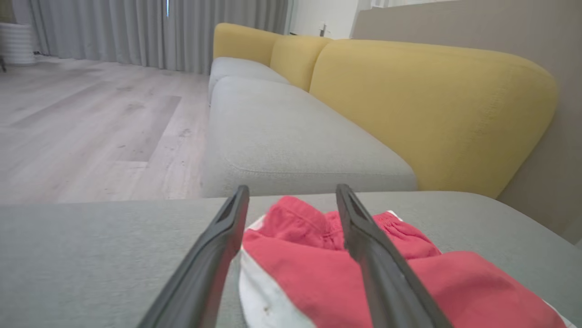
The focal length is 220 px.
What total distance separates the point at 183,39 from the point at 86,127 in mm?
2251

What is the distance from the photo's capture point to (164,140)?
1.192 meters

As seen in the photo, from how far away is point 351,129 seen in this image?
785 millimetres

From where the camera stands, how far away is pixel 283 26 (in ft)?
10.036

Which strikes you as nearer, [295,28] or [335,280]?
[335,280]

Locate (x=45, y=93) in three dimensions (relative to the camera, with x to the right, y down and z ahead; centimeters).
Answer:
(-171.9, -56.9, 146.0)

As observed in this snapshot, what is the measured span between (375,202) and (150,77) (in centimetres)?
278.4

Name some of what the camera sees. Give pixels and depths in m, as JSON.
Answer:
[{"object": "yellow backrest", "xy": [431, 104], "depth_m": 0.648}, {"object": "wooden floor", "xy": [91, 119], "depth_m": 1.252}, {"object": "shorts", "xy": [308, 273], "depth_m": 0.152}]

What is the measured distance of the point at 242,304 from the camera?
6.86 inches

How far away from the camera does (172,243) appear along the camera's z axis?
218 millimetres

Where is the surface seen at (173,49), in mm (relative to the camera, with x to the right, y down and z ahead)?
(-1521, -1618, 2838)

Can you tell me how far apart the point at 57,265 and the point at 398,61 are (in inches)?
38.38

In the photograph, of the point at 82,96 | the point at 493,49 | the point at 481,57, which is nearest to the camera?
the point at 481,57

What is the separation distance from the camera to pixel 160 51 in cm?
279.4

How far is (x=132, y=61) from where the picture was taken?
9.044 ft

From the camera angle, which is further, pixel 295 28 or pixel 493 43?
pixel 295 28

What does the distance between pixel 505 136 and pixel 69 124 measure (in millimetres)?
1850

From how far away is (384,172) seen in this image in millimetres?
573
